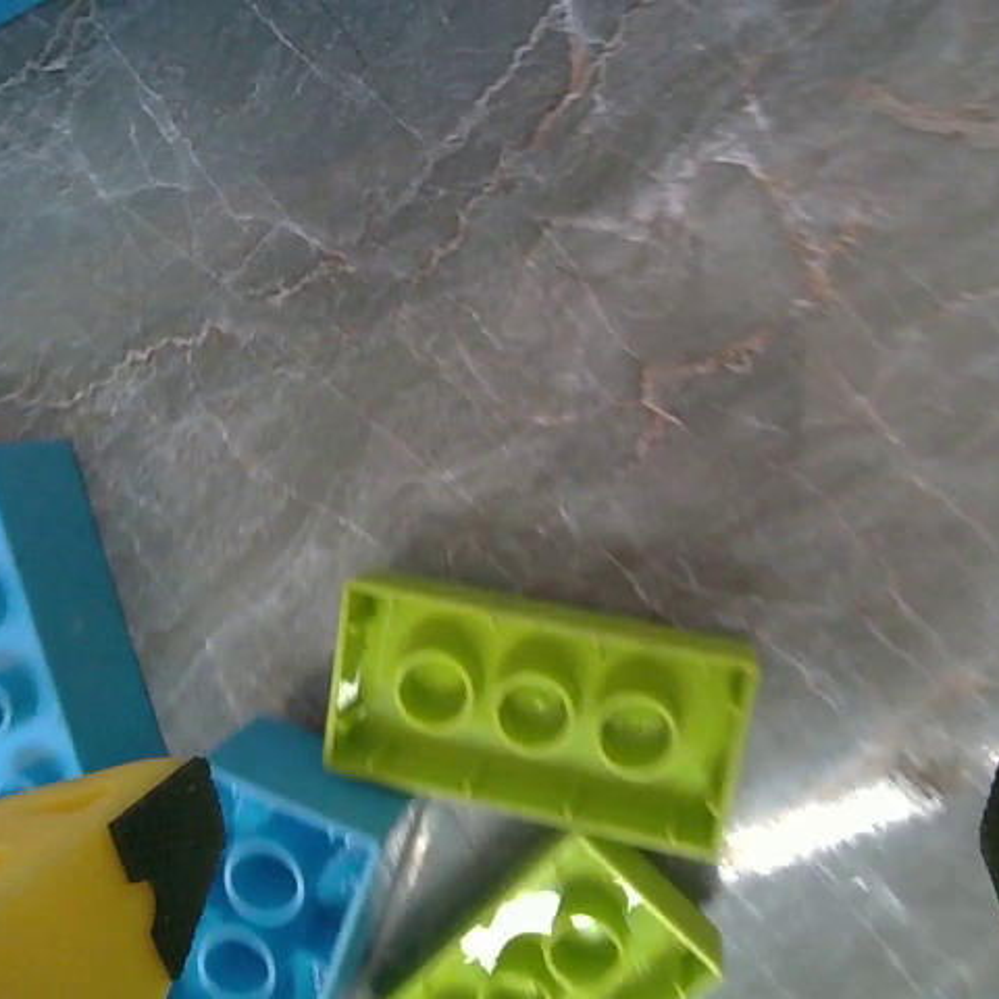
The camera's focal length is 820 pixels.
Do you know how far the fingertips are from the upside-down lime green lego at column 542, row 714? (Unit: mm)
~37 mm
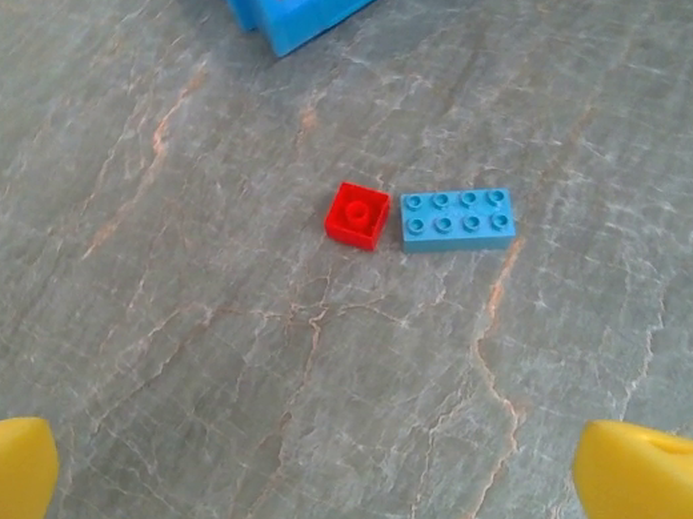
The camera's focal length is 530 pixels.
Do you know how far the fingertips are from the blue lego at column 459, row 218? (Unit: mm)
~239 mm
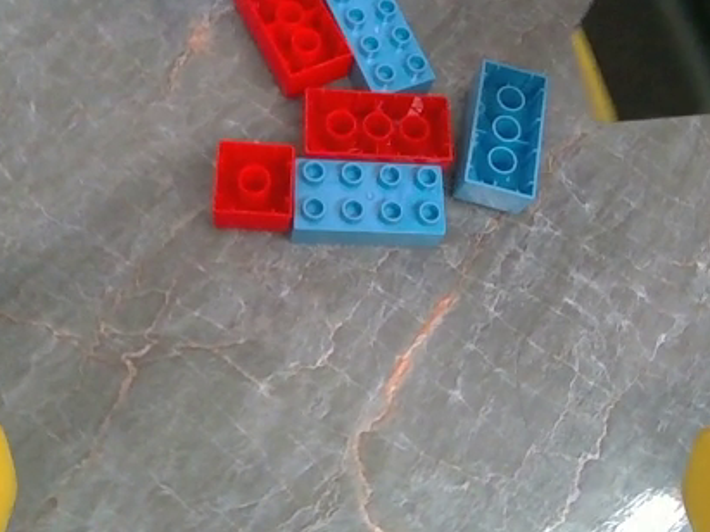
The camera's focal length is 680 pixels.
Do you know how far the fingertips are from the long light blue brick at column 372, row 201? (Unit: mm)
~194 mm
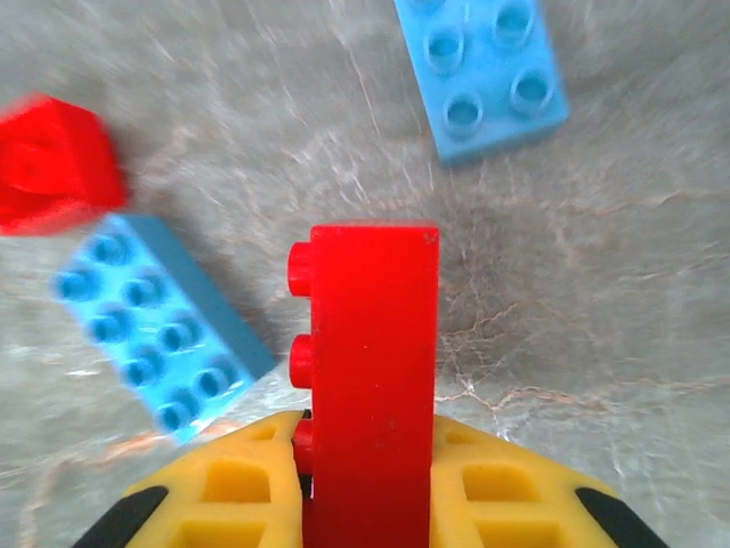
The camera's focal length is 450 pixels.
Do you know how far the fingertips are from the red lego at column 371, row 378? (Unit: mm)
~33 mm
